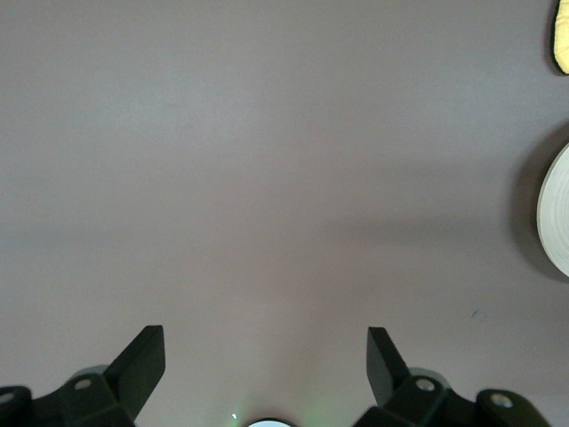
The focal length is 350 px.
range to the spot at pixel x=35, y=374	709 millimeters
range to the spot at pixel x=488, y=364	659 millimeters
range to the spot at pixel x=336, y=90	557 millimeters
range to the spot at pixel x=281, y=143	579 millimeters
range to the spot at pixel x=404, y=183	587 millimeters
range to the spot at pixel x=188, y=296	653 millimeters
